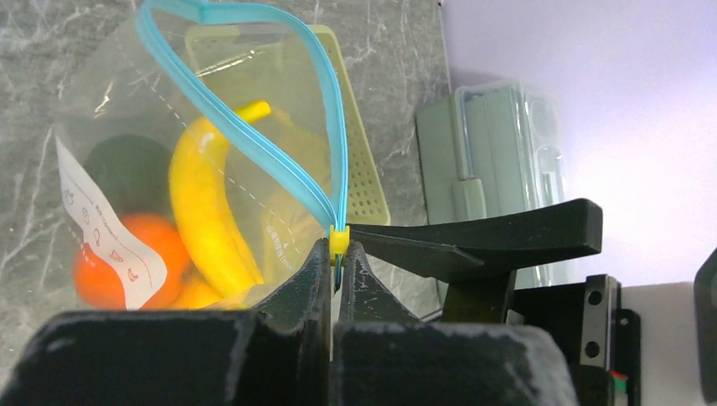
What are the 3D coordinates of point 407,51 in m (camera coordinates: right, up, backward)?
(0.101, 0.314, -0.742)

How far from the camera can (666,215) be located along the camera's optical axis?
620 mm

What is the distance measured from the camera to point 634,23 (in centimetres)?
62.9

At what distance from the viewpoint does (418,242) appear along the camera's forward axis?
177 millimetres

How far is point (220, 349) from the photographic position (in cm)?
3.2

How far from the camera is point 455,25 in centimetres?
88.0

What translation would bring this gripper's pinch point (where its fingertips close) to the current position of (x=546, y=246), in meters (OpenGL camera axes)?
(0.087, 0.000, -0.006)

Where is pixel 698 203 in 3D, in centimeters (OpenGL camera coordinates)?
(55.7, 0.3, -59.0)

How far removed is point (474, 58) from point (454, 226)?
2.610 ft

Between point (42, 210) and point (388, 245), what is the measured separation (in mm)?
348

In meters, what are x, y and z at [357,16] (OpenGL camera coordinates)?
(-0.001, 0.338, -0.650)

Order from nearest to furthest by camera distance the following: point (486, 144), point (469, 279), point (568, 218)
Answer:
1. point (568, 218)
2. point (469, 279)
3. point (486, 144)

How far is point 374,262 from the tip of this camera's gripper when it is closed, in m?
0.485

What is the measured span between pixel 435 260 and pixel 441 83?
71.6 cm

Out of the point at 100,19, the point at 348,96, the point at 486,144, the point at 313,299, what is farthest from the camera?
the point at 486,144

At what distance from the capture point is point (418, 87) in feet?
2.477

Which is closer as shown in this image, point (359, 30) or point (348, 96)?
point (348, 96)

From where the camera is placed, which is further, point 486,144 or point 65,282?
point 486,144

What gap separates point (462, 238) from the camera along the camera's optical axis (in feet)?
0.562

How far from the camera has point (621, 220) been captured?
2.194 feet

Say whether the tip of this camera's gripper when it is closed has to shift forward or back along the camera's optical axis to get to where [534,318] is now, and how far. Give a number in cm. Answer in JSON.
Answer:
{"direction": "forward", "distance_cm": 2.7}

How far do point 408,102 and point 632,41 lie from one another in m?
0.400

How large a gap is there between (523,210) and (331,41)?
0.397 m

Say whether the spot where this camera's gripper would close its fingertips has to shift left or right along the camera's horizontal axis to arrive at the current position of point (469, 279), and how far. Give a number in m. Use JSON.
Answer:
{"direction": "right", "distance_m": 0.068}

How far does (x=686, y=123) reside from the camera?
592 millimetres

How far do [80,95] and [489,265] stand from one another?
0.402 metres

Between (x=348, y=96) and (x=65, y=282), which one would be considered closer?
(x=65, y=282)
